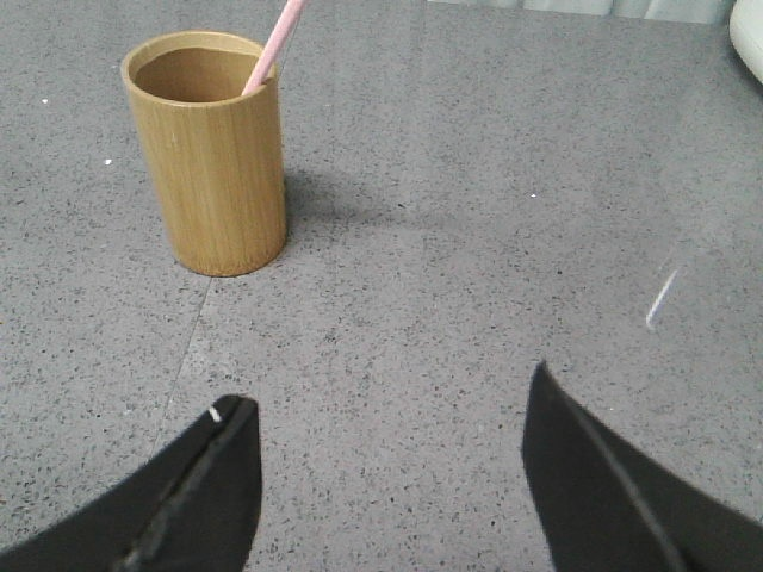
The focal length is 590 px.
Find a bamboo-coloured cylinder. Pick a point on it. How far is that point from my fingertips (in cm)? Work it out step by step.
Where the fingertips would meet: pixel (392, 433), depth ≈ 11.7 cm
Bamboo-coloured cylinder: pixel (210, 137), depth ≈ 31.0 cm
Ahead = object depth − fingertip depth = 31.0 − 11.7 = 19.3 cm
Right of the fingertips ≈ -9.1 cm
Down from the fingertips ≈ -10.3 cm
Straight-line distance = √(ahead² + right² + down²) = √(19.3² + (-9.1)² + (-10.3)²) = 23.7 cm
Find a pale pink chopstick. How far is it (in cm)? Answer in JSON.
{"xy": [287, 20], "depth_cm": 28.4}
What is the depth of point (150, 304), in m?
0.38
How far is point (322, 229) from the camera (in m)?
0.43
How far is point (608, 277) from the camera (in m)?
0.41
